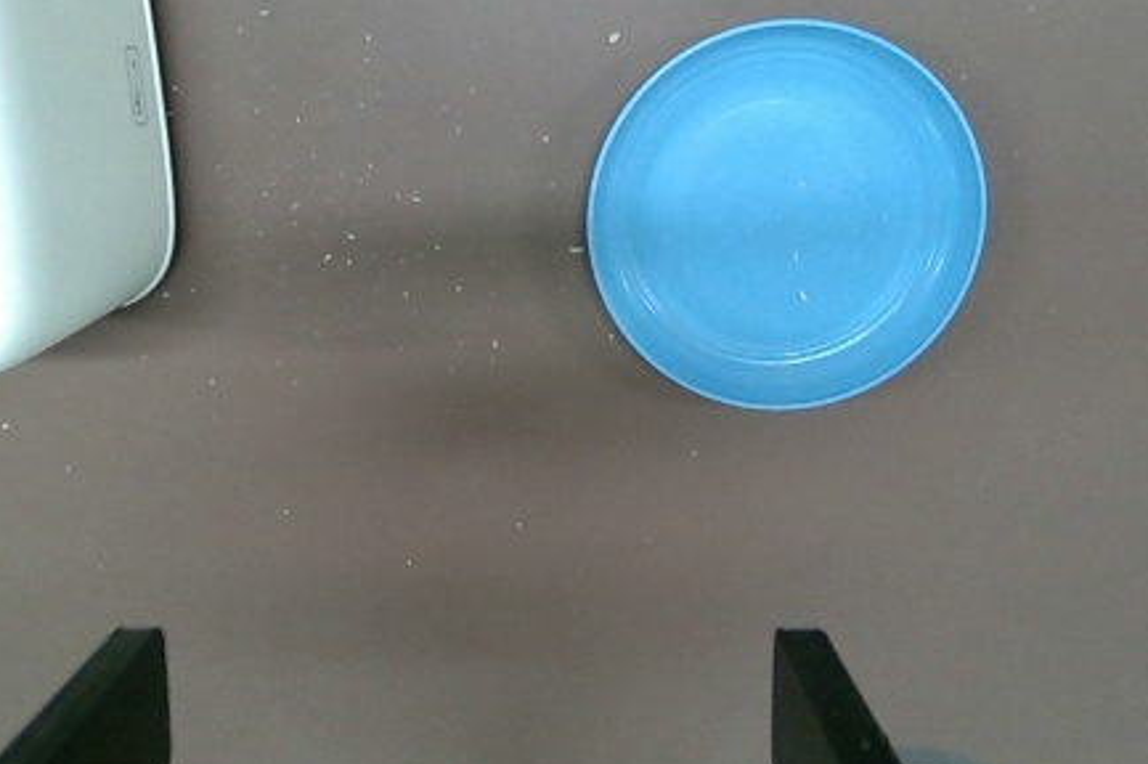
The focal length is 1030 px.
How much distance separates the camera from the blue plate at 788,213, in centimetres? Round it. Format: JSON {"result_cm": 53}
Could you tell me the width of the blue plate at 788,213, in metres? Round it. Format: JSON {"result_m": 0.20}
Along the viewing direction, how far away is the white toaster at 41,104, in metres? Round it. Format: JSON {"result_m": 0.40}
